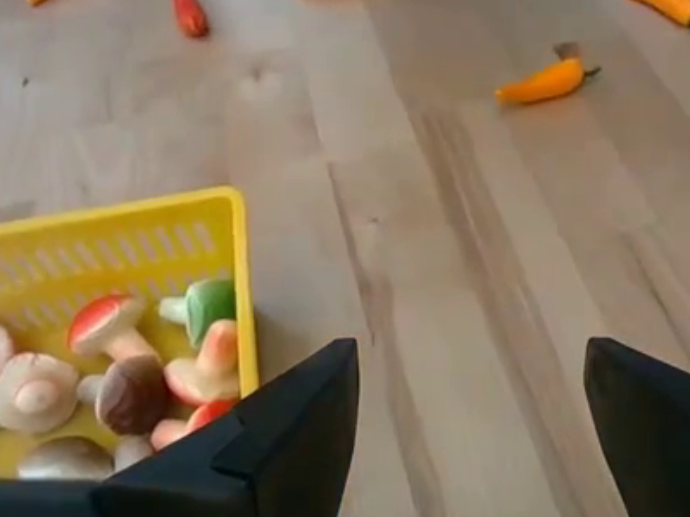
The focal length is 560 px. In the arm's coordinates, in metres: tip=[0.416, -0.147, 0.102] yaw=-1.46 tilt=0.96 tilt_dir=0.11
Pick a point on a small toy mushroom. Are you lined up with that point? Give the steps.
Small toy mushroom: pixel (126, 393)
Going straight down, the gripper lands at: (455, 502)
Offset right in the picture: about -0.111 m
Offset up in the picture: about 0.030 m
Picture right, in the arm's axes = (cos(yaw), sin(yaw)) = (cos(-1.46), sin(-1.46)) = (0.111, -0.994)
Picture up, in the arm's axes = (-sin(yaw), cos(yaw)) = (0.994, 0.111)
Move = offset right * picture right + offset up * picture up = -0.111 * (0.111, -0.994) + 0.030 * (0.994, 0.111) = (0.017, 0.114) m
Target = tip + move = (0.416, -0.147) + (0.017, 0.114) = (0.433, -0.033) m
Length of the move = sqrt(0.017^2 + 0.114^2) = 0.115 m
Lined up (within 0.02 m)? 0.115 >= 0.02, so no
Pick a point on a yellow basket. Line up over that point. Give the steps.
Yellow basket: pixel (18, 271)
Going straight down, the gripper lands at: (455, 502)
Offset right in the picture: about -0.155 m
Offset up in the picture: about 0.070 m
Picture right, in the arm's axes = (cos(yaw), sin(yaw)) = (cos(-1.46), sin(-1.46)) = (0.111, -0.994)
Picture up, in the arm's axes = (-sin(yaw), cos(yaw)) = (0.994, 0.111)
Move = offset right * picture right + offset up * picture up = -0.155 * (0.111, -0.994) + 0.070 * (0.994, 0.111) = (0.052, 0.162) m
Target = tip + move = (0.416, -0.147) + (0.052, 0.162) = (0.468, 0.015) m
Length of the move = sqrt(0.052^2 + 0.162^2) = 0.170 m
Lined up before moving (within 0.02 m)? 0.170 >= 0.02, so no
